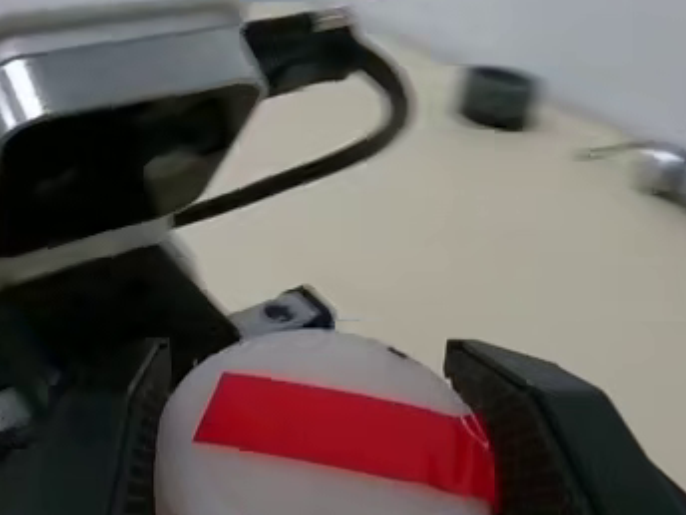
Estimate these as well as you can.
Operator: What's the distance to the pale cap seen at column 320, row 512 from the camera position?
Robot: The camera is separated from the pale cap seen at column 320, row 512 by 8 centimeters.
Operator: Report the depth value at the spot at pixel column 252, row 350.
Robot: Seen from the camera, the spot at pixel column 252, row 350 lies at a depth of 9 centimeters.
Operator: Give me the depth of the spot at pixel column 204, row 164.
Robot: The spot at pixel column 204, row 164 is at a depth of 13 centimeters.
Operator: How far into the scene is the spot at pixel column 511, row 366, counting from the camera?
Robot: The depth of the spot at pixel column 511, row 366 is 9 centimeters.
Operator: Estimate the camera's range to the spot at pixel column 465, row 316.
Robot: The spot at pixel column 465, row 316 is at a depth of 43 centimeters.
